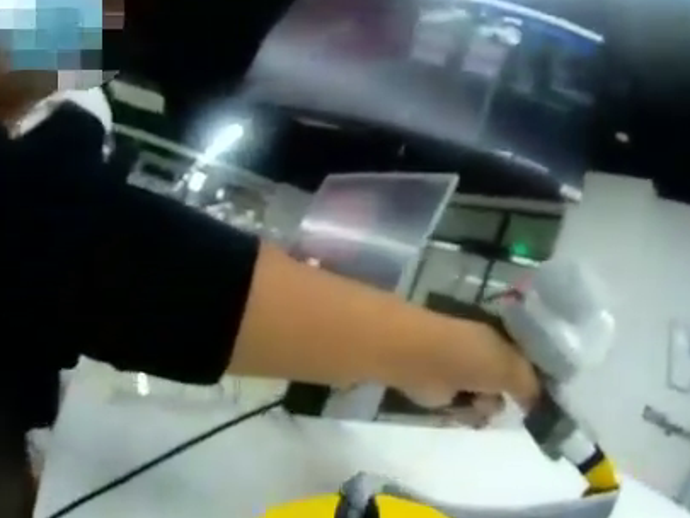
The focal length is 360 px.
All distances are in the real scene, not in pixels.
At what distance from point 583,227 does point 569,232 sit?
0.129 meters

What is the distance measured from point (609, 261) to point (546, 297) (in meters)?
2.707

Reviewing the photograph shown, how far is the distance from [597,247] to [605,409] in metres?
1.213

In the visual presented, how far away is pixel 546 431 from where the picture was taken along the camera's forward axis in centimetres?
21.2

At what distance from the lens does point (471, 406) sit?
0.870 feet

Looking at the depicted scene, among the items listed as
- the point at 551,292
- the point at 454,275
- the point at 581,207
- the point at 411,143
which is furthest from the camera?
the point at 454,275

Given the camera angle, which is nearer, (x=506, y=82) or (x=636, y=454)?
(x=506, y=82)

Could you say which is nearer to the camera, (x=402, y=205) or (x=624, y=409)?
(x=402, y=205)

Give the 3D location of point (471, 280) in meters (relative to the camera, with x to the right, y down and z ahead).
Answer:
(1.427, 0.207, 3.932)

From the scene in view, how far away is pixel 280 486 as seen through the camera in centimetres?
28.0

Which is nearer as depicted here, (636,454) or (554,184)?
(554,184)

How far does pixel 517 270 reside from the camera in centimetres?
350.5

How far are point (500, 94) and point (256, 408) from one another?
578mm

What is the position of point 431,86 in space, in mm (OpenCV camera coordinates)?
(135, -282, 520)

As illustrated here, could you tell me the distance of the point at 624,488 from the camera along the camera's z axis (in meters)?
0.530

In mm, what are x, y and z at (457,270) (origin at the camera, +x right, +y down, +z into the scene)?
(1318, 102, 4119)

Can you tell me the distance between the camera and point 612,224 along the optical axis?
226.3 centimetres

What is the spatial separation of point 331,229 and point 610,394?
7.885ft

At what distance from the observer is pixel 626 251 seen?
6.972 feet

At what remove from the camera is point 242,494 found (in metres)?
0.248

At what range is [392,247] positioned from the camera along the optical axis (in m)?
0.483

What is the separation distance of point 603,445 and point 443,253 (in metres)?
2.968

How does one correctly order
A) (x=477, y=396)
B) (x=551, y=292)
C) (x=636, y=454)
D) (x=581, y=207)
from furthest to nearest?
(x=581, y=207), (x=636, y=454), (x=477, y=396), (x=551, y=292)
